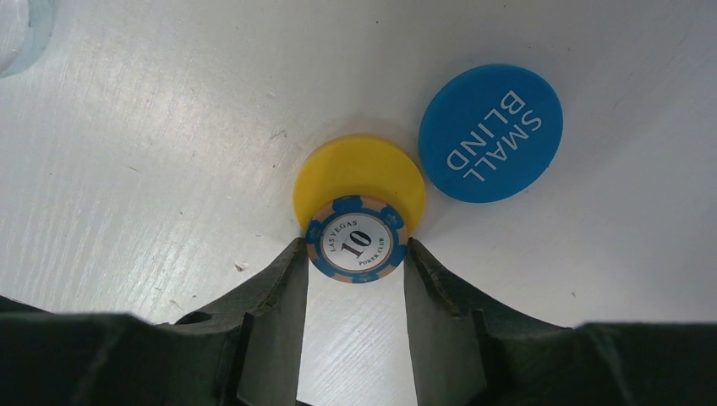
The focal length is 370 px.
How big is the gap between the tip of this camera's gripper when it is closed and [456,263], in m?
0.045

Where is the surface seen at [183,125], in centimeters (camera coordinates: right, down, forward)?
(-6.1, -2.7, 12.5)

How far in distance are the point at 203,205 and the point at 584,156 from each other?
0.147 meters

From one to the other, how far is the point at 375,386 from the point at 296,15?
0.185 metres

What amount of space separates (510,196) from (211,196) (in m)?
0.114

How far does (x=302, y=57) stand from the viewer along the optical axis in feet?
0.381

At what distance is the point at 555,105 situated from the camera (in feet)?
0.400

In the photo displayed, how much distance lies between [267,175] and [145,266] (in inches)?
2.78

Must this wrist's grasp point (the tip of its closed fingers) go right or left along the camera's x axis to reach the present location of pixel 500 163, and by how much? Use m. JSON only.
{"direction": "right", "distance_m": 0.051}

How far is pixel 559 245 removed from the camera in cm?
15.7

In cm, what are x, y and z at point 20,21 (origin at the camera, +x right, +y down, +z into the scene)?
(-9.9, -5.3, 10.6)

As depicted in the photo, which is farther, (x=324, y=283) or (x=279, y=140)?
(x=324, y=283)

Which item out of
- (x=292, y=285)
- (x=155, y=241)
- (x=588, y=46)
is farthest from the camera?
(x=155, y=241)

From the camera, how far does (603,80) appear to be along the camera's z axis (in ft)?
0.405

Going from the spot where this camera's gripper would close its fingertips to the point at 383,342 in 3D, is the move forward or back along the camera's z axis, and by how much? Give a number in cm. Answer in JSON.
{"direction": "forward", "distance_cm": 3.4}

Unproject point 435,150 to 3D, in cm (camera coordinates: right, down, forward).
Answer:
(2.6, -1.9, 12.8)

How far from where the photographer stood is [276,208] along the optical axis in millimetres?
143

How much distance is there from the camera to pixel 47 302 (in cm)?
16.2

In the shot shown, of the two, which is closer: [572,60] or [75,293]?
[572,60]

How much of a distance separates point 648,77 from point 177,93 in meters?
0.159

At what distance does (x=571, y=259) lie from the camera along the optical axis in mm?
162

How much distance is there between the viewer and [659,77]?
124 millimetres

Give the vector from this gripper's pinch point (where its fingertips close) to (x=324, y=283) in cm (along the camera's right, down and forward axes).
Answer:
(-1.5, 1.9, 1.3)

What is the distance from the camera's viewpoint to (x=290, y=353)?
0.092 m

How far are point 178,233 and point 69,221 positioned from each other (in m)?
0.041

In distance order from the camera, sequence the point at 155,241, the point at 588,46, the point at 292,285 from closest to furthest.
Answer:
the point at 292,285 < the point at 588,46 < the point at 155,241
